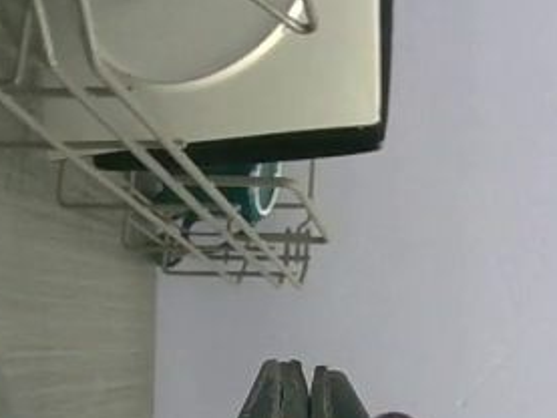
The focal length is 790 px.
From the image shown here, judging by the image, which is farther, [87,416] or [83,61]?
[87,416]

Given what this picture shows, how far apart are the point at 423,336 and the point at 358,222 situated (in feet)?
0.434

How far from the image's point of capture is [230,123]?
0.435 metres

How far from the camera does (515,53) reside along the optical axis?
0.800 meters

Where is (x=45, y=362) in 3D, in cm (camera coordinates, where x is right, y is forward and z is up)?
(-16.9, 57.6, -11.2)

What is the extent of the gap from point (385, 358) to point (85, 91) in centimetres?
50.0

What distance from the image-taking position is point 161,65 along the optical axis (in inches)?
17.82

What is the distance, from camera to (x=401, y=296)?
782 millimetres

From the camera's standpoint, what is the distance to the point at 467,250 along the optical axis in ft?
2.552

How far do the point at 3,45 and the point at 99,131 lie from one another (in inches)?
4.07

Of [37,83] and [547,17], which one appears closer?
[37,83]

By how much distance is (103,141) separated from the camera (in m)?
0.435

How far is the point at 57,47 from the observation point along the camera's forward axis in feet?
1.593

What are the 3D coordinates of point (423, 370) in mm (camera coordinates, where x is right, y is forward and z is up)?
(144, 766, -161)

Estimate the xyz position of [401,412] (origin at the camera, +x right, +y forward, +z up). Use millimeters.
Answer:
(122, 762, -202)

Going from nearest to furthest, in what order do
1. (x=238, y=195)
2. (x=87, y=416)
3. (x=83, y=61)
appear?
(x=83, y=61) < (x=87, y=416) < (x=238, y=195)

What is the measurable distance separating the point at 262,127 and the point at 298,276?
38.9 centimetres

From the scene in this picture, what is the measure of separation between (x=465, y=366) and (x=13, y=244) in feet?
1.451

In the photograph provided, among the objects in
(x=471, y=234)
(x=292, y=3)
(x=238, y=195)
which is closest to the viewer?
(x=292, y=3)

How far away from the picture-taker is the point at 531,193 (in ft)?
2.541

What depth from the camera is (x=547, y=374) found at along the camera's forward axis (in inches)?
29.23

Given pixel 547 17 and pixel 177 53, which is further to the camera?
pixel 547 17

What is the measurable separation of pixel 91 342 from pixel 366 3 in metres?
0.373
